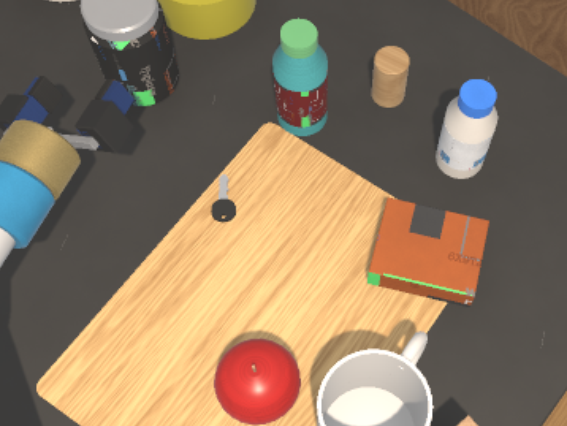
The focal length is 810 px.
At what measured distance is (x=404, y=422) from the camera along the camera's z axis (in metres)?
0.632

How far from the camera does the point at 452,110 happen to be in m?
0.676

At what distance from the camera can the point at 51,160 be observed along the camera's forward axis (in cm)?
63.6

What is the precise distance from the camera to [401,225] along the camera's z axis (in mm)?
685

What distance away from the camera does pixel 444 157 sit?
2.363ft

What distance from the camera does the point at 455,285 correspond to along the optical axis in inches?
25.91

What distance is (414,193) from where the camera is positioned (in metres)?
0.730
